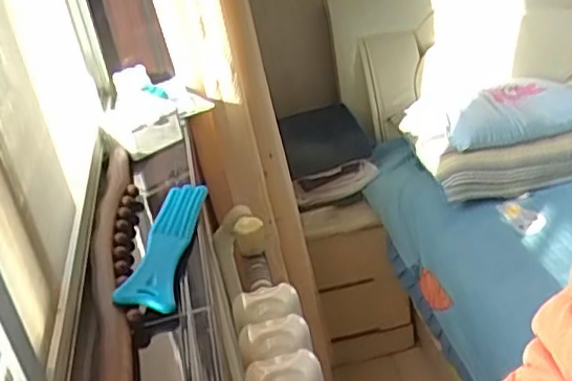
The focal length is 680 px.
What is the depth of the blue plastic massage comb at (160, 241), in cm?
80.4
